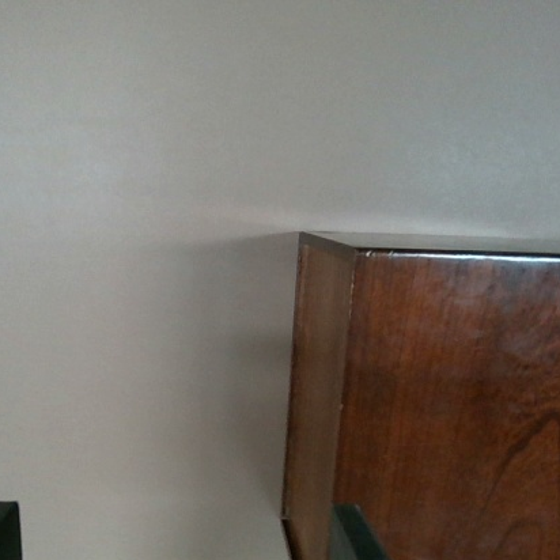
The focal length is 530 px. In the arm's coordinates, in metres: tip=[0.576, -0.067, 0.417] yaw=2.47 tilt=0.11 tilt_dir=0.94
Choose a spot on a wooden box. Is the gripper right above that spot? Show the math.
Wooden box: at (465, 407)
Where the gripper would land: (197, 311)
Gap right in the picture: about 0.197 m
Gap up in the picture: about -0.037 m
Picture right, in the arm's axes = (cos(yaw), sin(yaw)) = (cos(2.47), sin(2.47)) = (-0.783, 0.622)
Picture up, in the arm's axes = (-sin(yaw), cos(yaw)) = (-0.622, -0.783)
Move = gap right * picture right + gap up * picture up = 0.197 * (-0.783, 0.622) + (-0.037) * (-0.622, -0.783) = (-0.131, 0.152) m
Goal = tip + move = (0.576, -0.067) + (-0.131, 0.152) = (0.445, 0.085) m
Length of the move = sqrt((-0.131)^2 + 0.152^2) = 0.201 m
Lined up (within 0.02 m)? 0.201 >= 0.02, so no
